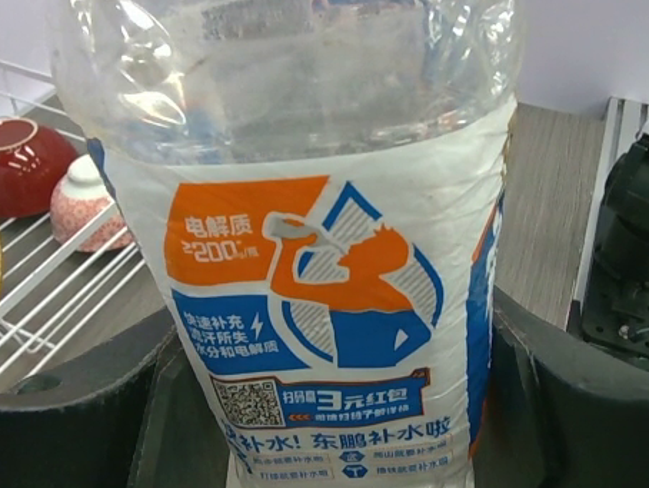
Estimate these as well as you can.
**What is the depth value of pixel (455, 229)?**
Close to 7.3cm.

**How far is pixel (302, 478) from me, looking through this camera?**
Looks like 10.3cm.

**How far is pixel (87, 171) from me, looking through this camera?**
53.0cm.

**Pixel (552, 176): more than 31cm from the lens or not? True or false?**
True

